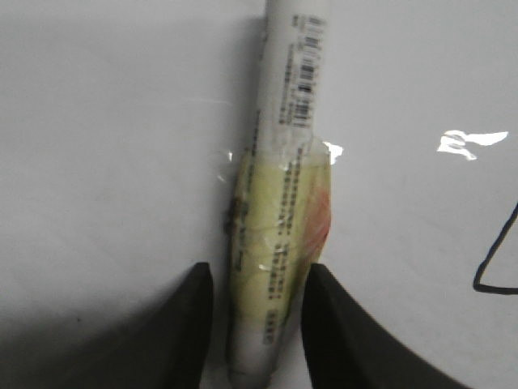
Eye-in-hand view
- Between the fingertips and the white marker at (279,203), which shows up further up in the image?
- The white marker at (279,203) is further up in the image.
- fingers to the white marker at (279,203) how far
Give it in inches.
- I'd put it at 1.2 inches.
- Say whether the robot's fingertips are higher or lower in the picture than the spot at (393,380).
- The robot's fingertips are higher in the picture.
